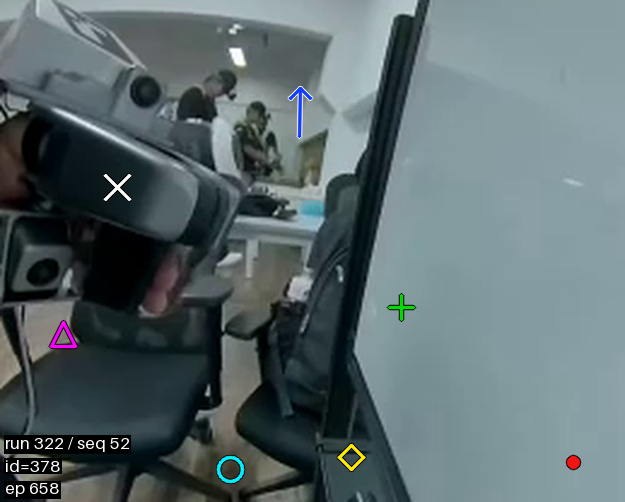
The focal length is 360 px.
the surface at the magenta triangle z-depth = 1.978 meters
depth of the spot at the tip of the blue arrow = 3.801 meters
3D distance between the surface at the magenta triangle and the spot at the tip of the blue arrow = 3.018 meters
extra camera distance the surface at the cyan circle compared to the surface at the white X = 0.990 meters
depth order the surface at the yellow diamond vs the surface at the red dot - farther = the surface at the yellow diamond
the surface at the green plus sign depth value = 0.247 meters
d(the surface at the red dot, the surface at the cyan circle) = 1.294 meters
